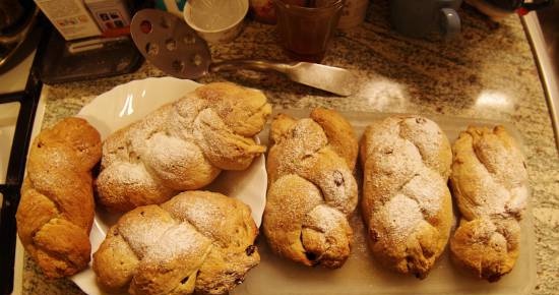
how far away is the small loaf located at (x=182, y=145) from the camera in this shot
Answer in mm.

635 millimeters

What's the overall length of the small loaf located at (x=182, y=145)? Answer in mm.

224 millimeters

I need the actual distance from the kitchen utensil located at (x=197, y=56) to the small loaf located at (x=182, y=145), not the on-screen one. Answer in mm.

196 millimeters

